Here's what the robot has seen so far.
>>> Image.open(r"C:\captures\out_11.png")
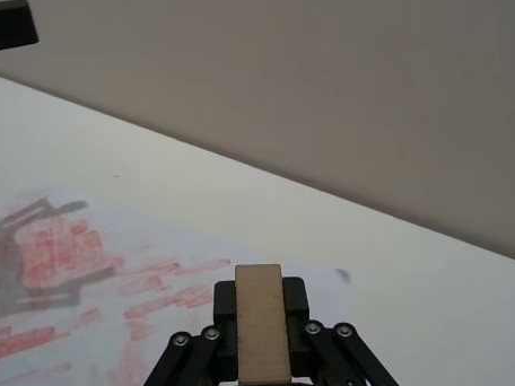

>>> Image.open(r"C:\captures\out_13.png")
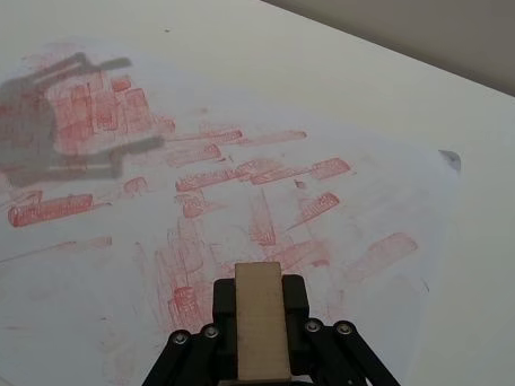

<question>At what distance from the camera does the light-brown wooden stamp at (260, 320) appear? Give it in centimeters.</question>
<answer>Roughly 15.1 cm</answer>
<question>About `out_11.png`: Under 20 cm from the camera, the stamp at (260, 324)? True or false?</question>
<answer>True</answer>
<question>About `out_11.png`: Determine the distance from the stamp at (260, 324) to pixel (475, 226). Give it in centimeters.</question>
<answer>Roughly 28.7 cm</answer>
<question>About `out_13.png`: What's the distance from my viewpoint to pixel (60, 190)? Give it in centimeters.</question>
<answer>Roughly 23.5 cm</answer>
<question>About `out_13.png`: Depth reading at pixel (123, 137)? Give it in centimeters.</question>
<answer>Roughly 26.1 cm</answer>
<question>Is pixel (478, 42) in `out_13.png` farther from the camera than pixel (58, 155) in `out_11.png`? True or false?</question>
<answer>False</answer>
